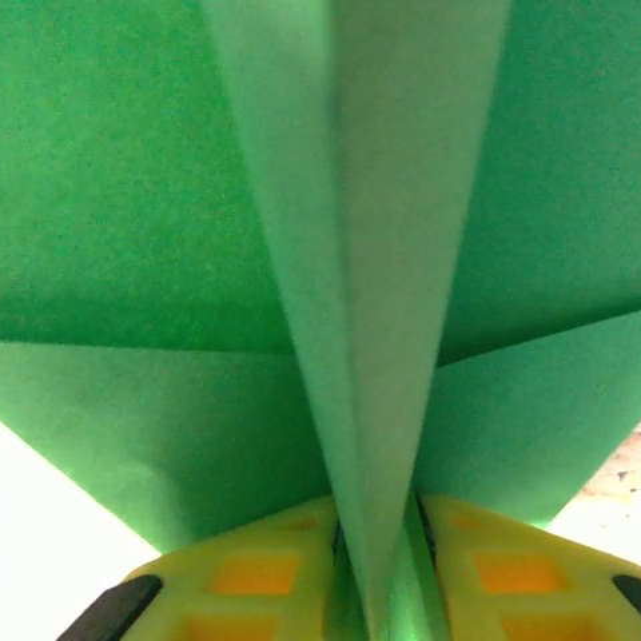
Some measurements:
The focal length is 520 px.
Move the end effector until it points at the green paper at (526, 417) — how far in each direction, sideways and vertical? Use a full sentence. The sideways and vertical offset from the gripper's axis to the green paper at (526, 417) is 0.9 inches right and 0.9 inches up.
How far is the green paper at (526, 417) from me, looking through this camera? Use a full sentence. The green paper at (526, 417) has a depth from the camera of 3.3 inches.
